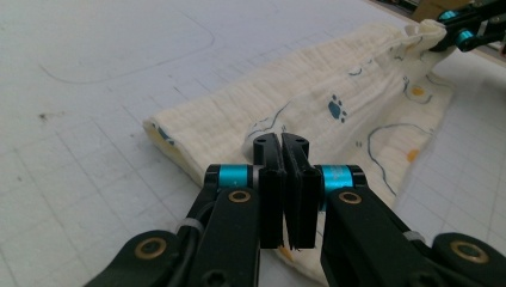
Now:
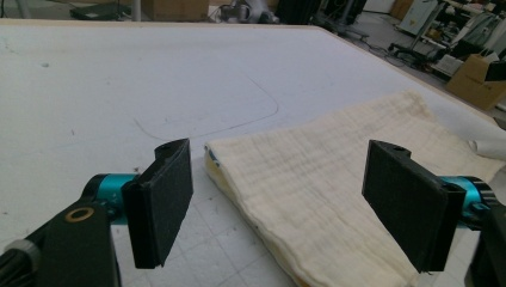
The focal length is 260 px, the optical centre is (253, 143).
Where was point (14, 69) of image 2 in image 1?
out of view
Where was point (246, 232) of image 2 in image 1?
[172, 163]
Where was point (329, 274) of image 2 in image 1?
hidden
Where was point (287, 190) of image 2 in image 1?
[217, 118]
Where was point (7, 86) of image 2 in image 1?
out of view
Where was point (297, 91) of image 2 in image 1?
[237, 21]
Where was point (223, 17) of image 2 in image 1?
out of view
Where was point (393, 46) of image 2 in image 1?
out of view
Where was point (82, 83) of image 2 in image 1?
out of view
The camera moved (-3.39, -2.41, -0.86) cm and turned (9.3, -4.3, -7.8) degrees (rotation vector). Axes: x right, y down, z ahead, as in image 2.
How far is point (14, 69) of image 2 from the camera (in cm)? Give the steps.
Same point in image 1: out of view, so can't triangulate
Estimated depth ~ 21.9 cm
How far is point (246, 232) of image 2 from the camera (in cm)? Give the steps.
Same point in image 1: (172, 163)
Lens distortion: small
With the camera's turn undone = (172, 163) rotated by (-9.3, 4.3, 7.8) degrees = (187, 195)
Shift in x = 187 - 246 = -59 px
Pixels from centre = 187 - 253 = -66 px
Depth = (focal length * move right - pixels from centre * move ahead) / shift = (260 * (-3.39) - (-66) * (-0.86)) / (-59) = (-881.4 - 56.76) / (-59) = -938.16 / (-59) = 15.9 cm
